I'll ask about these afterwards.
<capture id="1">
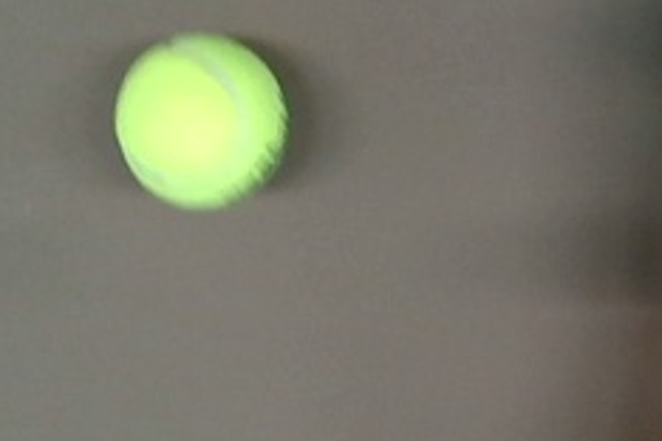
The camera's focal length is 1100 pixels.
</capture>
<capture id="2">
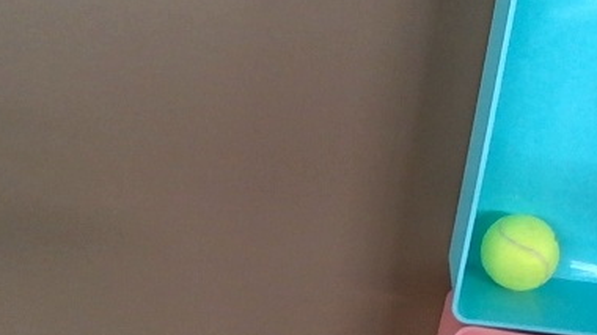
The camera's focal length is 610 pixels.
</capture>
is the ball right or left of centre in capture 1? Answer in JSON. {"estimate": "left"}
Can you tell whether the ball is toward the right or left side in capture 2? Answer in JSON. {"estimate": "right"}
